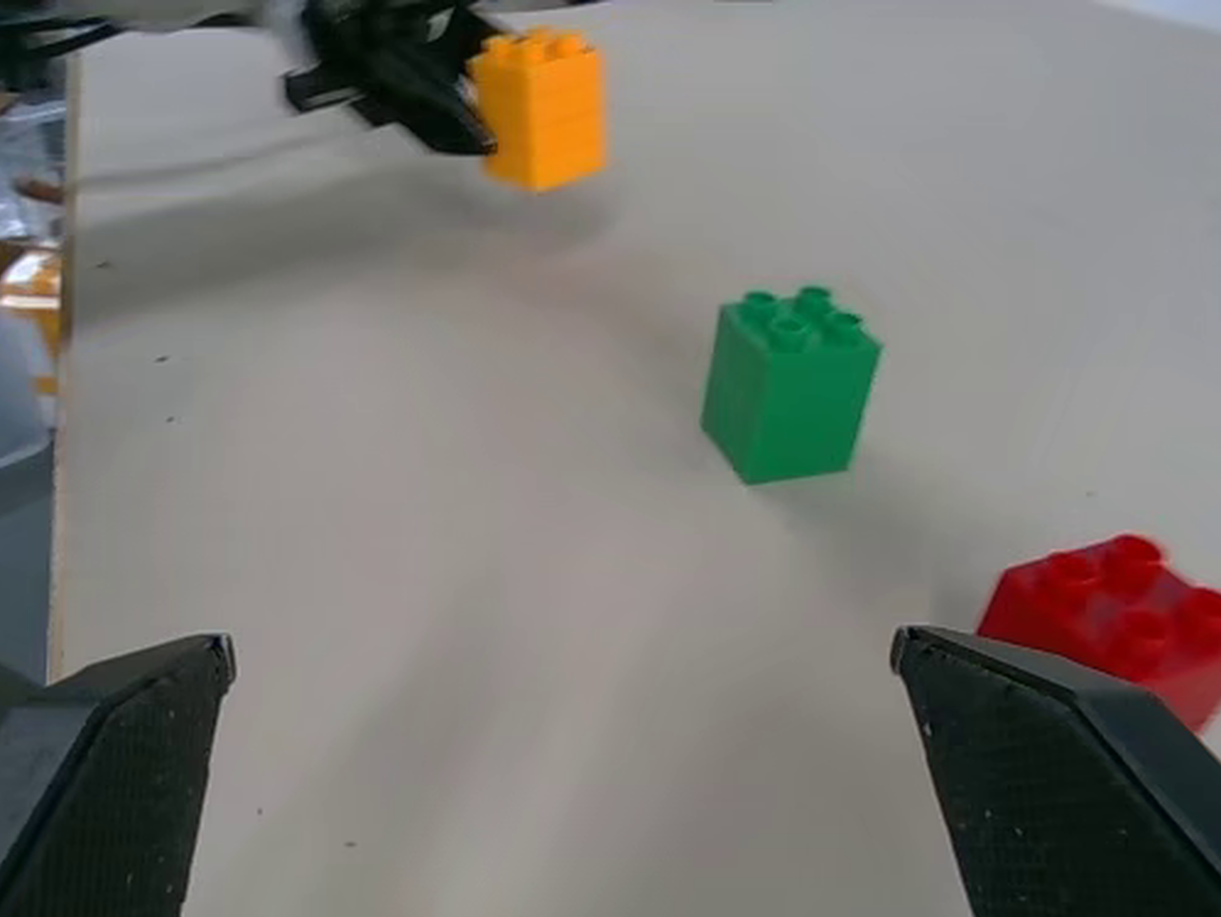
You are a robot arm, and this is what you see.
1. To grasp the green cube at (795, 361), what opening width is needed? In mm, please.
40 mm.
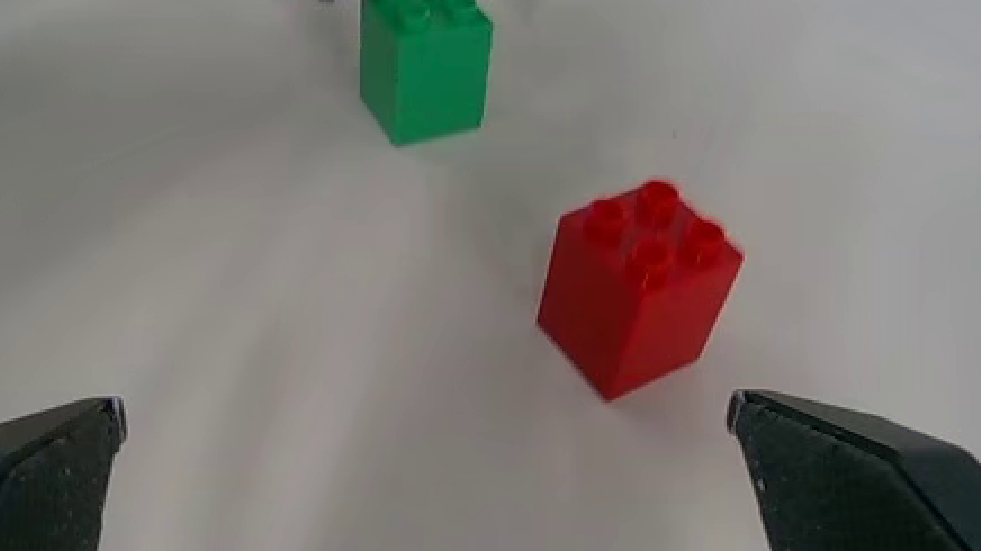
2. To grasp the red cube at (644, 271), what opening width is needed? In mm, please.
46 mm.
